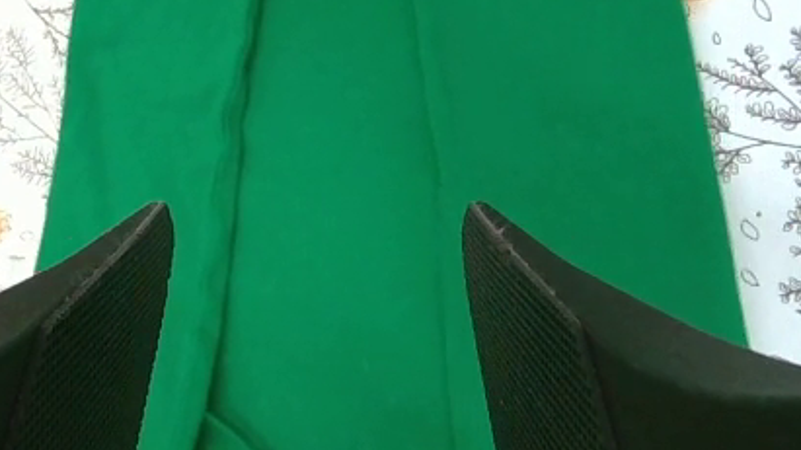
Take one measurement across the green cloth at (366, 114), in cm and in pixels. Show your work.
Actual size ≈ 26.8 cm
Endpoints: (65, 114), (700, 114)
Size in the image = 700 − 65 = 635 px
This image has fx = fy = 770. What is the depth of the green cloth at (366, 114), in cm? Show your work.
Depth = focal length × actual size ÷ size in the image = 770 × 26.8 ÷ 635 = 32.5 cm
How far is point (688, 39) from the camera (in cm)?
26.4
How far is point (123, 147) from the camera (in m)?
0.344
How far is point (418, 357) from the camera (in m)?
0.272
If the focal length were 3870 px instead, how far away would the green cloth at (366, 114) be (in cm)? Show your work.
Depth = focal length × actual size ÷ size in the image = 3870 × 26.8 ÷ 635 = 163.3 cm
